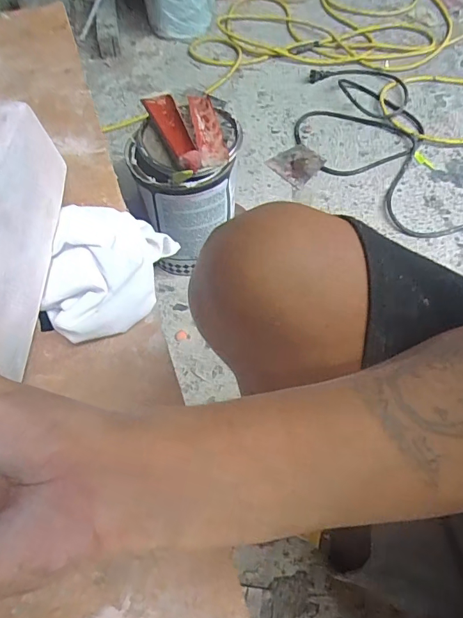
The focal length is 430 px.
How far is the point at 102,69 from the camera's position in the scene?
1.039m

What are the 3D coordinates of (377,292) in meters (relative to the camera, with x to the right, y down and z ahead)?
(0.080, -0.009, 0.237)

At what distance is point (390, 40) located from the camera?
113.5 cm

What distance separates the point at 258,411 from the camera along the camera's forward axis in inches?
7.48

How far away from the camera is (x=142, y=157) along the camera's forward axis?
2.033 feet

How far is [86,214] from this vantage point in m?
0.436

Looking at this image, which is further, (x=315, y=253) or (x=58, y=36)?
(x=58, y=36)

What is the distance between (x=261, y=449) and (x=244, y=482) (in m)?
0.014

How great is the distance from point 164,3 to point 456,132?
2.421 feet

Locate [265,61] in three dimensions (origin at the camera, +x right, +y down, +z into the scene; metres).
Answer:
(0.083, -0.608, 1.069)

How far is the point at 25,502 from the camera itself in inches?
6.31

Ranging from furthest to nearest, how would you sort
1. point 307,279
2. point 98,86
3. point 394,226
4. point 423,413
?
point 98,86, point 394,226, point 307,279, point 423,413

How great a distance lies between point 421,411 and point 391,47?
1.214 meters

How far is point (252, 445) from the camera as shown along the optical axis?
0.179m

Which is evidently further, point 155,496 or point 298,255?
point 298,255

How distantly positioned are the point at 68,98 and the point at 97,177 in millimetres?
147

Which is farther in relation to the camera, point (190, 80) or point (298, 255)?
point (190, 80)

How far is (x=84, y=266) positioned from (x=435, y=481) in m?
0.339

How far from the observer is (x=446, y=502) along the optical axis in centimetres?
19.3

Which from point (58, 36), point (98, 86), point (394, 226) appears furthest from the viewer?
point (98, 86)

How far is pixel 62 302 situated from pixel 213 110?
39.2 cm

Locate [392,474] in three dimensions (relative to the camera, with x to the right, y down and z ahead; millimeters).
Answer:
(68, 70, 184)

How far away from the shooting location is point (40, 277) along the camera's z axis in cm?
39.2
